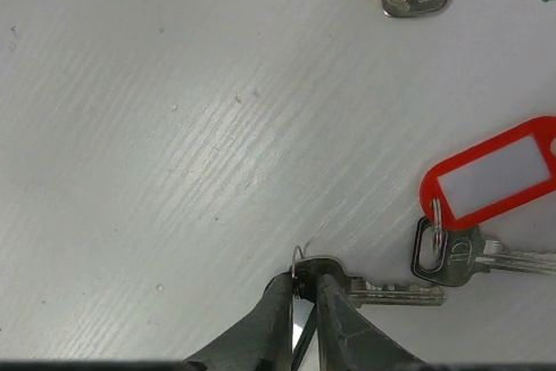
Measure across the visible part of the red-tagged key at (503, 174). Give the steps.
True size ≈ 2.2 cm
Edge pixels: (487, 140), (518, 206)
Size in pixels = sqrt((518 - 487)^2 + (206 - 140)^2) = 73 px
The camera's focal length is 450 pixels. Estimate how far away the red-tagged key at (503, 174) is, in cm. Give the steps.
Depth = focal length * true size / size in pixels = 450 * 2.2 / 73 = 13.6 cm
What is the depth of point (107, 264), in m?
0.172
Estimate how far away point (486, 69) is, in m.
0.129
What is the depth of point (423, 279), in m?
0.146
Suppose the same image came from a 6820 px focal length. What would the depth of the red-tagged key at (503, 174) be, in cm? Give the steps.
Depth = focal length * true size / size in pixels = 6820 * 2.2 / 73 = 205.5 cm
